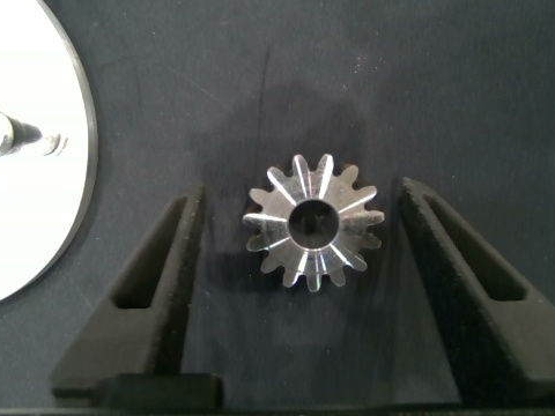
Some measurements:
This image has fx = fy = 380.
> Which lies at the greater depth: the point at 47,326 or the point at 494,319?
The point at 47,326.
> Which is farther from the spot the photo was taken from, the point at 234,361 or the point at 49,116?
The point at 234,361.
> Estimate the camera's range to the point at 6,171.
Roughly 0.130 m.
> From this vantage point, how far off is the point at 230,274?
Roughly 0.141 m.
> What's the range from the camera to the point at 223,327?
Roughly 0.145 m.
